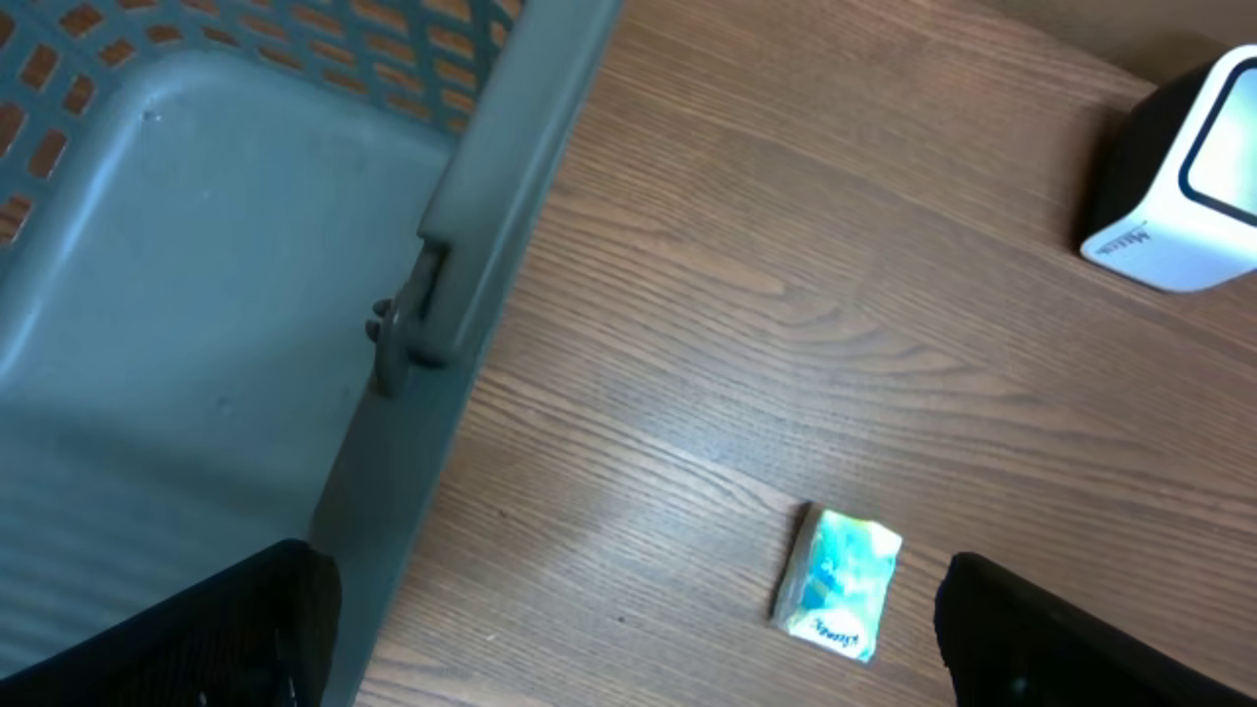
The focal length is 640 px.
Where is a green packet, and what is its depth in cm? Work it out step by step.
Position in the image: (839, 570)
Opposite edges: (819, 644), (857, 522)
Span in the image = sqrt((857 - 819)^2 + (644 - 522)^2) = 128 px
True span: about 7.0 cm
Depth = focal length * true span / span in the image = 640 * 7.0 / 128 = 35.0 cm
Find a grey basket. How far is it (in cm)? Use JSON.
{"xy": [281, 156], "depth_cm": 37.9}
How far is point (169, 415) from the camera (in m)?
0.35
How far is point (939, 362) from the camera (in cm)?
41.1
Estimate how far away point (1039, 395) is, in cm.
41.6
